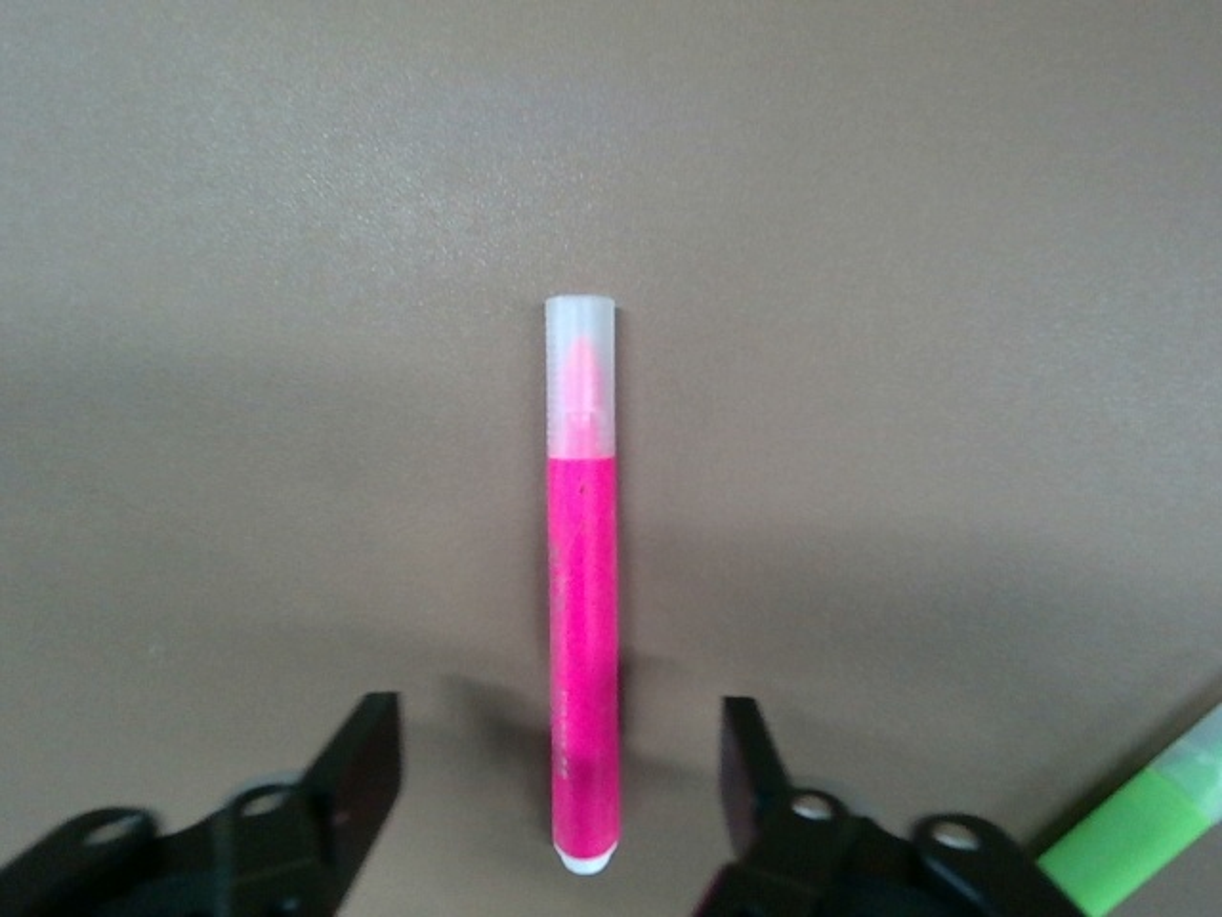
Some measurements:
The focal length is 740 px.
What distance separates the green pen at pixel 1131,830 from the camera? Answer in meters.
0.164 meters
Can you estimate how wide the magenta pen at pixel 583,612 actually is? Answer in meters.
0.016 meters
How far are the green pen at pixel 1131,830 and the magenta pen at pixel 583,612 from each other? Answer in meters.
0.132 meters
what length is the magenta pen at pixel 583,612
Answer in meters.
0.131 meters
